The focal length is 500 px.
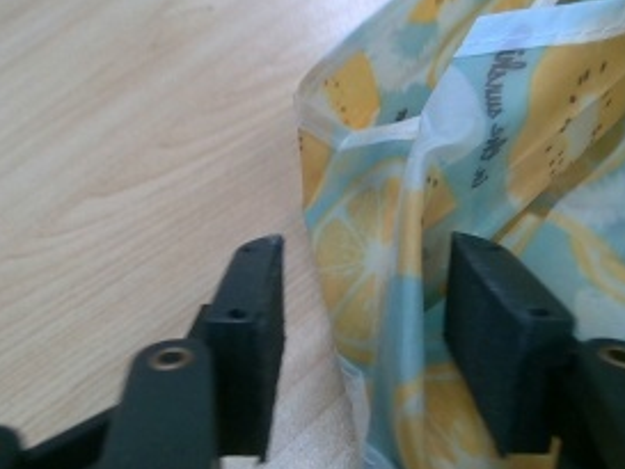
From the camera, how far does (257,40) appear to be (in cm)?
20.2

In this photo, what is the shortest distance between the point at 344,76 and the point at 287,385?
94 millimetres

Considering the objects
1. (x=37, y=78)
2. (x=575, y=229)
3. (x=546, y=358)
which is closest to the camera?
(x=546, y=358)

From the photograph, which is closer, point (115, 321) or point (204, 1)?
point (115, 321)

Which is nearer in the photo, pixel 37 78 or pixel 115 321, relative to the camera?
pixel 115 321

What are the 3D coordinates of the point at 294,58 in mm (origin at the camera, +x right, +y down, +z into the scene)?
(-7, -67, 192)

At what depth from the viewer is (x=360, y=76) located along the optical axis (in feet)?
0.520

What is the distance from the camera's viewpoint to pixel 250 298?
80 millimetres

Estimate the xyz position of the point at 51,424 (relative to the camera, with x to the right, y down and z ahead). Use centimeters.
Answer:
(-7.6, 5.5, 14.3)

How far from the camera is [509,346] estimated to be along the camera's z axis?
74 mm

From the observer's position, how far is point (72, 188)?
7.28 inches

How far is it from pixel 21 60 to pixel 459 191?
0.220 m

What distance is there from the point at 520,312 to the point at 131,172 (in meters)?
0.151

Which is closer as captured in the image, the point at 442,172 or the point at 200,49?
the point at 442,172

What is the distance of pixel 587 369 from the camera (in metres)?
0.065

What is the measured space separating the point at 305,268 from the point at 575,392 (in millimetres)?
87

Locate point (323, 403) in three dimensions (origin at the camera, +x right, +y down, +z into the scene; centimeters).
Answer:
(0.3, 4.5, 12.9)

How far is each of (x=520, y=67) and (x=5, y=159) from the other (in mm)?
193

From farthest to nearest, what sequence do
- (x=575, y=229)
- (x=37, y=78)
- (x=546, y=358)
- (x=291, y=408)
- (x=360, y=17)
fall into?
(x=37, y=78) → (x=360, y=17) → (x=291, y=408) → (x=575, y=229) → (x=546, y=358)

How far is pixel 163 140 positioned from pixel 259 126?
0.123ft

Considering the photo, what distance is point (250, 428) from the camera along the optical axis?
7.9cm

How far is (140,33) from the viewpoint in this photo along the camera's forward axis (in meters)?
0.221

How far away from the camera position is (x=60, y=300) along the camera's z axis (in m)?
0.163
